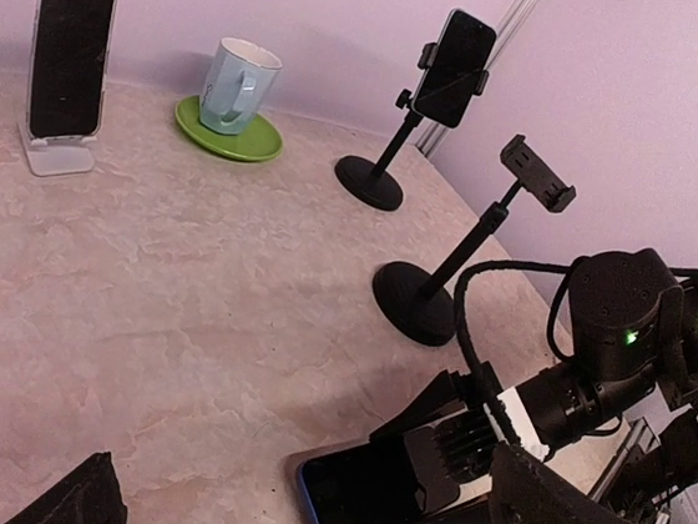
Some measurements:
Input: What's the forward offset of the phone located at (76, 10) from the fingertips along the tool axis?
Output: Close to 31.2 centimeters.
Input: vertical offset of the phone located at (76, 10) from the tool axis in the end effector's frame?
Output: The gripper should go 14.9 centimeters up.
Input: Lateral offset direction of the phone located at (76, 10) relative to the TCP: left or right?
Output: Confirmed: left.
